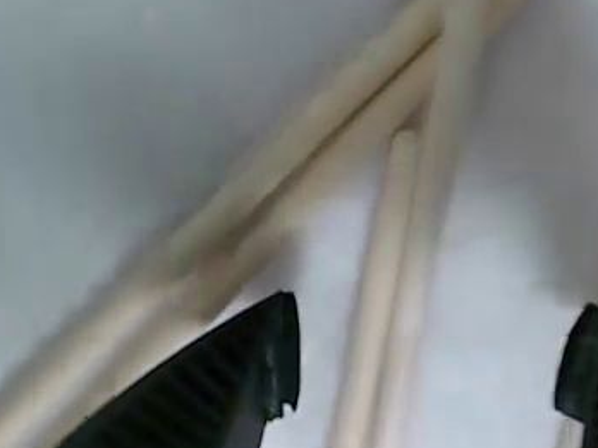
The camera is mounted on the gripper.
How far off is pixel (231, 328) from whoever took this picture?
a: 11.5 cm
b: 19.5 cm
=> a
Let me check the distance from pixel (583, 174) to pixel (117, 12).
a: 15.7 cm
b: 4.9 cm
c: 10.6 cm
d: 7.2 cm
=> d
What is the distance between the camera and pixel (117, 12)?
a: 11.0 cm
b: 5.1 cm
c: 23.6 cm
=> a
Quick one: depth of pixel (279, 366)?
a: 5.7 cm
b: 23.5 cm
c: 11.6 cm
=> c
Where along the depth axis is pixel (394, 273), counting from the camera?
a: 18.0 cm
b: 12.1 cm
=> b
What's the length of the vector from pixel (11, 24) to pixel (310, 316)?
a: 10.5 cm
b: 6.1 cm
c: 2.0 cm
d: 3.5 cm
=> b
